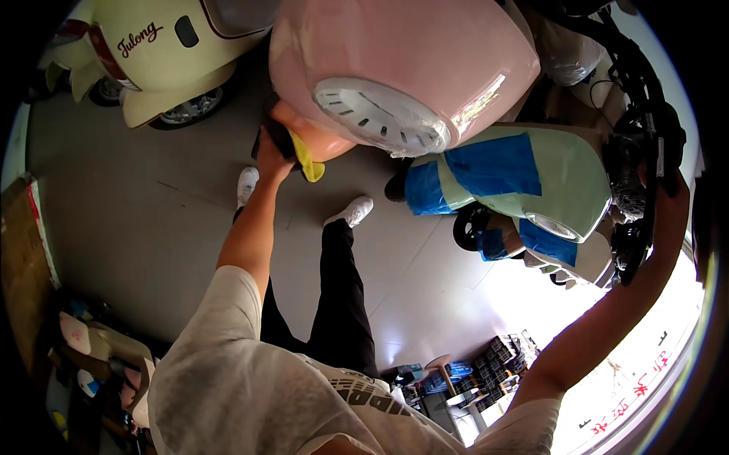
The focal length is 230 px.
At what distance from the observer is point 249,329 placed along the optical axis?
0.262 meters

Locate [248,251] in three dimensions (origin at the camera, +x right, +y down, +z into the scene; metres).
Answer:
(-0.176, 0.036, 0.360)

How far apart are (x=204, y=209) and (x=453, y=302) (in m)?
2.165

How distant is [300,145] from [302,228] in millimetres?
785

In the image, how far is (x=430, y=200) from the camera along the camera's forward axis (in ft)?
2.492

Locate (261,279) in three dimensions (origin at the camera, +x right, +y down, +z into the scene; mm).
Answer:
(-155, 82, 359)

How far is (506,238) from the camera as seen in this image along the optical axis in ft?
3.430

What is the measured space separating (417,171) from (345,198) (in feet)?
1.692

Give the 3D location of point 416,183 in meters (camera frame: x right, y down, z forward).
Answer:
(0.211, -0.160, 0.771)

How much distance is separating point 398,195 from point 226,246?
75.4cm

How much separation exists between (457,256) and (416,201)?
40.93 inches

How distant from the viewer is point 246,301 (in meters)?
0.280

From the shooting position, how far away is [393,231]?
1.344 m

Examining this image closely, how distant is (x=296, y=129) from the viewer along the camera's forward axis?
2.000 ft

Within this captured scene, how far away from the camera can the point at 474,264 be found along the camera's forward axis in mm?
1780

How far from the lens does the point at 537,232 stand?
709mm

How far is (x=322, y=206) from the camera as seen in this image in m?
1.233
